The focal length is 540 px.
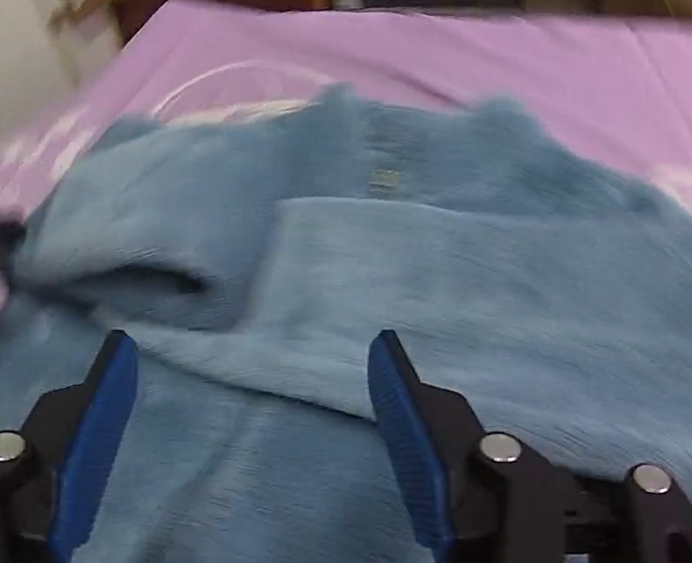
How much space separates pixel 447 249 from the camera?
0.248m

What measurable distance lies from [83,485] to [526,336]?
0.578ft

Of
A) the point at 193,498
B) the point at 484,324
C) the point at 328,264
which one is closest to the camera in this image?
the point at 193,498

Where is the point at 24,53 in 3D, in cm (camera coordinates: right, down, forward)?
(-79.4, -56.1, 107.9)

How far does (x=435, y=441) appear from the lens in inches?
3.43

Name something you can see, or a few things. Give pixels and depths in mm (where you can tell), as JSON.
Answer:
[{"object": "lilac cloth", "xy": [520, 92]}, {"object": "blue fleece garment", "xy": [433, 285], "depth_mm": 239}]

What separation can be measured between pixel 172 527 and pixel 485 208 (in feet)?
0.671

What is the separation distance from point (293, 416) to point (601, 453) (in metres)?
0.115

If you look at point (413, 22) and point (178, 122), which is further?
point (413, 22)

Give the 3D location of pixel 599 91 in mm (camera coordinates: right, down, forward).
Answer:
(209, -141, 378)

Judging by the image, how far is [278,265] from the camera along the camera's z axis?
0.254 metres

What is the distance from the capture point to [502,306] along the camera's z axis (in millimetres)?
223

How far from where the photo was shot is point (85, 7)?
1.152 m

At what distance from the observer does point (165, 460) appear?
0.636ft

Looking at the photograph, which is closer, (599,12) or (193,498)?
(193,498)

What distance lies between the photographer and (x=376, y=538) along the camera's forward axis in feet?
0.525

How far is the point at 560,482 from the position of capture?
0.075 meters

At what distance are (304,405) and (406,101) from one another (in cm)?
27.5
